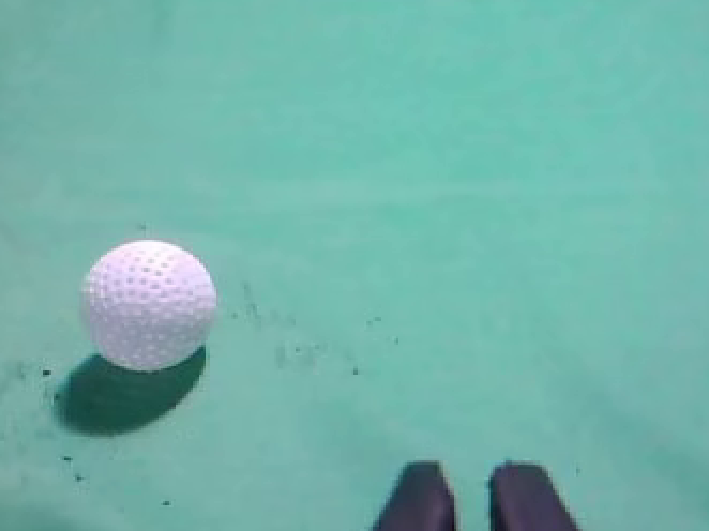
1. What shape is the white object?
The white object is round, like a sphere.
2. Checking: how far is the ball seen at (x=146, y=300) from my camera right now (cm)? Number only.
31.7
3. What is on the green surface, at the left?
A white dimpled ball
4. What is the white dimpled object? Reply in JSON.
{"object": "ball"}
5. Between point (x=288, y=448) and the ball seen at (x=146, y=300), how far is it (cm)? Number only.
6.0
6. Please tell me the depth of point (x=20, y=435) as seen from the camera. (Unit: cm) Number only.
32.8
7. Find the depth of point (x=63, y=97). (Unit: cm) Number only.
49.2
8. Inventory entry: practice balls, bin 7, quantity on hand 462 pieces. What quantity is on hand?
The quantity on hand is 462 pieces.
